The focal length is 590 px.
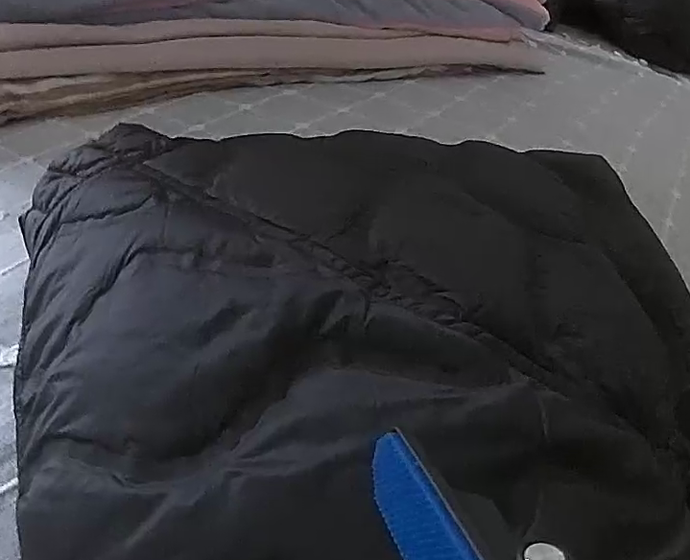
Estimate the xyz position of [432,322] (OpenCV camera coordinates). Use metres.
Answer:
(0.029, 0.014, 0.192)

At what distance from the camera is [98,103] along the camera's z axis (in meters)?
0.562

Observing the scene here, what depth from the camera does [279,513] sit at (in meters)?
0.137

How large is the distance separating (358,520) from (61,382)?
0.106m

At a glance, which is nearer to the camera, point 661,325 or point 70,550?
point 70,550

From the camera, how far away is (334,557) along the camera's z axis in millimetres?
132

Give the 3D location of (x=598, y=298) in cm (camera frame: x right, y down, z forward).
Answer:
(11.1, 0.8, 24.0)

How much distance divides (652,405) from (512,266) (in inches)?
3.21

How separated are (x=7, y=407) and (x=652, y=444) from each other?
0.957ft

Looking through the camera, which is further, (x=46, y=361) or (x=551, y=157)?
(x=551, y=157)

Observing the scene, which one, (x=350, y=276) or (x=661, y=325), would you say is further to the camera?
(x=661, y=325)

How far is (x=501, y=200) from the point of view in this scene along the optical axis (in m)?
0.278

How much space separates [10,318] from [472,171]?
0.270 meters

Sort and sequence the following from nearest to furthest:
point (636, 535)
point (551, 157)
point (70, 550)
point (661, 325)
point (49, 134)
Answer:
point (70, 550) < point (636, 535) < point (661, 325) < point (551, 157) < point (49, 134)

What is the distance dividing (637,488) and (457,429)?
0.251ft

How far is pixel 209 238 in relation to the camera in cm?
20.8

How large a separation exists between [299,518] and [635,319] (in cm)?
17.7

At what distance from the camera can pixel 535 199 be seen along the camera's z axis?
28.6 centimetres

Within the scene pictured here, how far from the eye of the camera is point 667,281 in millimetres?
263

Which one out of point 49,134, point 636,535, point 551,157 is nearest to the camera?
point 636,535

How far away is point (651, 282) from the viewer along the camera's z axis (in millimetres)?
264

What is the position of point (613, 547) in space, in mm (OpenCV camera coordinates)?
(91, 81, 161)

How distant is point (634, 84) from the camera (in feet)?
3.133
